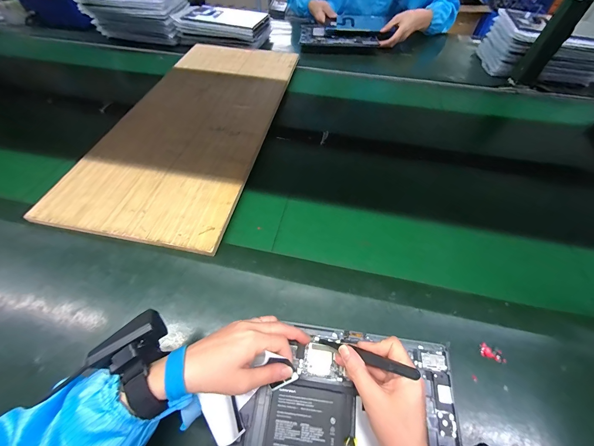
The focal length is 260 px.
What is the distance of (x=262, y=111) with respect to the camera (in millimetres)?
627

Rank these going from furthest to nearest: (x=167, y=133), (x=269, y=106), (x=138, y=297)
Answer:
(x=269, y=106) → (x=167, y=133) → (x=138, y=297)

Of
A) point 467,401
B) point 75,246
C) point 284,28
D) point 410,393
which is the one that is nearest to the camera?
point 410,393

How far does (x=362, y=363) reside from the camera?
26.6 centimetres

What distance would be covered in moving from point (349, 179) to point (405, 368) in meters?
0.469

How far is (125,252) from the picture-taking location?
1.410ft

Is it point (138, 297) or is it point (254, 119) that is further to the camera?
point (254, 119)

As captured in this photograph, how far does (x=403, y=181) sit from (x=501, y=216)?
25.3 centimetres

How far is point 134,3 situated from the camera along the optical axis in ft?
2.544

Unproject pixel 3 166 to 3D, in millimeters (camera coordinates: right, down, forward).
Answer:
(-696, -135, 609)

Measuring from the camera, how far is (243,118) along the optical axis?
24.13 inches

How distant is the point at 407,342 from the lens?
13.07 inches

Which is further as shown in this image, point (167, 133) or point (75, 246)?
point (167, 133)

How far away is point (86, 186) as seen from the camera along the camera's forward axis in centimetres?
48.4

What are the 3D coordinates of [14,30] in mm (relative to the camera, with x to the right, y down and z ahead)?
(-1040, -710, 945)

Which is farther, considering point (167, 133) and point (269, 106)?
point (269, 106)

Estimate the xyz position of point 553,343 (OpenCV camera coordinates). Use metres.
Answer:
(0.351, 0.166, 0.352)

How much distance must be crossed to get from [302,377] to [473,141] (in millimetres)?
1002

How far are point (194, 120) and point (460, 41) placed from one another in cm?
96.1

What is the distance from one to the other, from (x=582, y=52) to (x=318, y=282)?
0.925 meters

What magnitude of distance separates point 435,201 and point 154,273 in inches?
24.63

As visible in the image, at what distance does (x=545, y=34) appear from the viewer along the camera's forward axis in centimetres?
62.9

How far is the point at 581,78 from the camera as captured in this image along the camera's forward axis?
729mm
